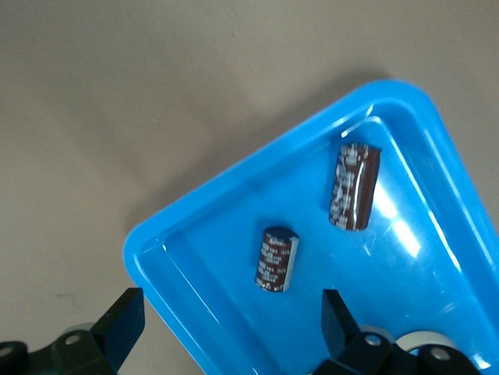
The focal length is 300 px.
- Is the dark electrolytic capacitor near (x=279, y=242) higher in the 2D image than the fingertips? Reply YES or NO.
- YES
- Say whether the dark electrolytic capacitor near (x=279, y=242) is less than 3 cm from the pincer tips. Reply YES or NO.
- NO
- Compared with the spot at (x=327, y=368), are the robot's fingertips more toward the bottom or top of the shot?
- top
